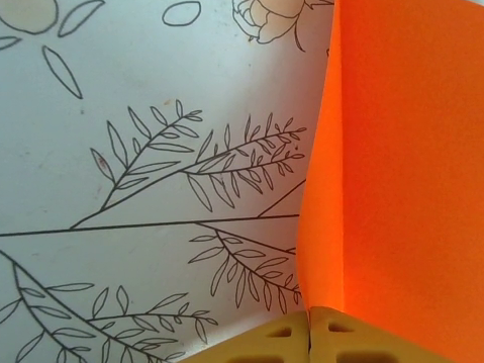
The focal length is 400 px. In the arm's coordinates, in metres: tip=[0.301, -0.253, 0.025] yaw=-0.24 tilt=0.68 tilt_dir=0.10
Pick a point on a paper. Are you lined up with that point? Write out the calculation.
Paper: pixel (464, 176)
Spot straight below the gripper: (273, 301)
Offset right in the image ≈ 0.035 m
Offset up in the image ≈ 0.033 m
Image right, in the arm's axes = (cos(yaw), sin(yaw)) = (cos(-0.24), sin(-0.24)) = (0.971, -0.238)
Image up, in the arm's axes = (-sin(yaw), cos(yaw)) = (0.238, 0.971)
Move = offset right * image right + offset up * image up = 0.035 * (0.971, -0.238) + 0.033 * (0.238, 0.971) = (0.042, 0.024) m
New position = tip + move = (0.301, -0.253) + (0.042, 0.024) = (0.343, -0.229) m
Length of the move = sqrt(0.042^2 + 0.024^2) = 0.048 m
Lined up (within 0.02 m)? 0.048 >= 0.02, so no
